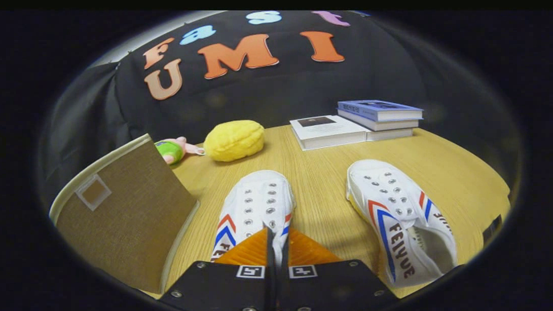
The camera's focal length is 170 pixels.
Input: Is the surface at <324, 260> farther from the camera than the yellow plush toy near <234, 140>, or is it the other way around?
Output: yellow plush toy near <234, 140>
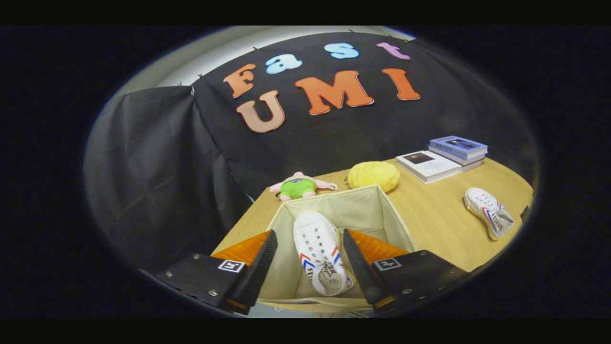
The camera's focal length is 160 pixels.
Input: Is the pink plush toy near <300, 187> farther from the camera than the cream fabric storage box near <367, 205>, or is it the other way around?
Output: pink plush toy
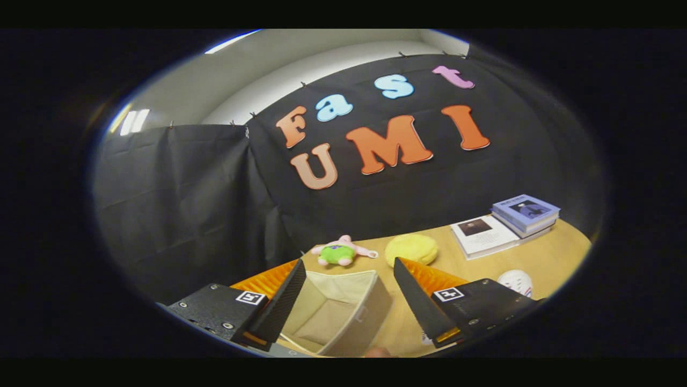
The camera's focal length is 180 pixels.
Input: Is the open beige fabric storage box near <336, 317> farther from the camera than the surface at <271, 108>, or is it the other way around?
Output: surface at <271, 108>
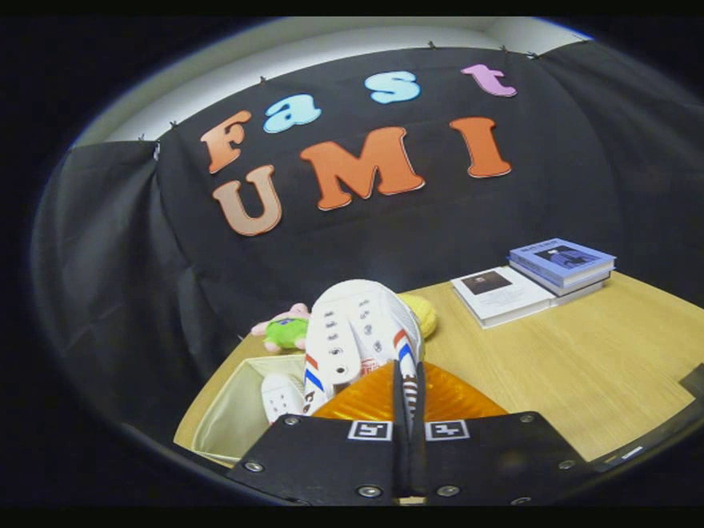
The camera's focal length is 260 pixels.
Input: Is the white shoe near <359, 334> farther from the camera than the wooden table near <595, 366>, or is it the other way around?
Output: wooden table
